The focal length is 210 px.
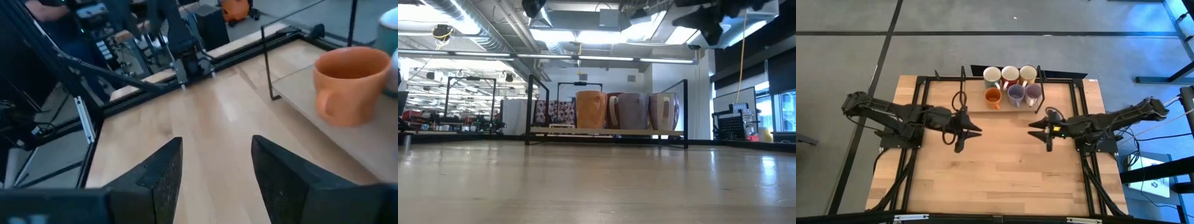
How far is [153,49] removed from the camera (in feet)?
10.278

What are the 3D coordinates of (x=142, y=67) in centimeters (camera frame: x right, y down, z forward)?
(-56.0, -44.4, 205.4)

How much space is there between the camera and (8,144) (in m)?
2.528

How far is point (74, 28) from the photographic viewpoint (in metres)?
1.771

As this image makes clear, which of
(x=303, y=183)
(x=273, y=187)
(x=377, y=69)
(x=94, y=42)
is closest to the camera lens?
(x=303, y=183)

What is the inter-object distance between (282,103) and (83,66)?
0.554 meters

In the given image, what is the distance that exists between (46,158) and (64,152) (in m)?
0.243

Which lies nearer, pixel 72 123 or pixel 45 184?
pixel 72 123

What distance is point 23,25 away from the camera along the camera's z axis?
508 mm

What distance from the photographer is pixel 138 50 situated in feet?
6.358

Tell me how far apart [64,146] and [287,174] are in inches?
107.04

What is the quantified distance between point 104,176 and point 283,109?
440 mm

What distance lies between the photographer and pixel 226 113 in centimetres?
51.1

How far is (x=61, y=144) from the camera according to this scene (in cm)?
233.2

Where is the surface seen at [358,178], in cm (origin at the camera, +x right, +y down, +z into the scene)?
(23.3, 9.8, 30.0)

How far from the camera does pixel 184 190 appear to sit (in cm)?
38.3

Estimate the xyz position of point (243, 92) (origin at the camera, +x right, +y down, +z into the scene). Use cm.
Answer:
(12.0, -5.1, 55.3)

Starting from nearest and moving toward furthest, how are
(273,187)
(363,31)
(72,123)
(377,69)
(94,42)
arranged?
(273,187), (377,69), (72,123), (94,42), (363,31)

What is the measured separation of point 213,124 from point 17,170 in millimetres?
2866

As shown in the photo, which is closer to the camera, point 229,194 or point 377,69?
point 377,69

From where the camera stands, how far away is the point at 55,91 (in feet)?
11.473

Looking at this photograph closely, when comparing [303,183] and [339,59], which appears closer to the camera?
[303,183]

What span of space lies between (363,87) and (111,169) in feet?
1.670
